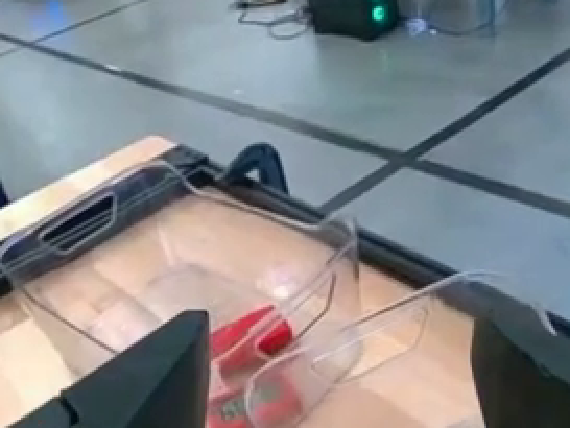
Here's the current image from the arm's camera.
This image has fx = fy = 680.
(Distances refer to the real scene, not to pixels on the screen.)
the point at (x=330, y=172)–the point at (x=86, y=9) distance ... 11.9 ft
viewer distance to the point at (x=86, y=9) ... 17.6 ft
camera range to the point at (x=330, y=172) ... 8.4 ft
depth to the point at (x=109, y=38) ... 15.6 ft
the point at (x=49, y=243) depth from viewpoint ... 2.3 ft
the point at (x=475, y=161) to the point at (x=49, y=243) dist ... 6.4 ft
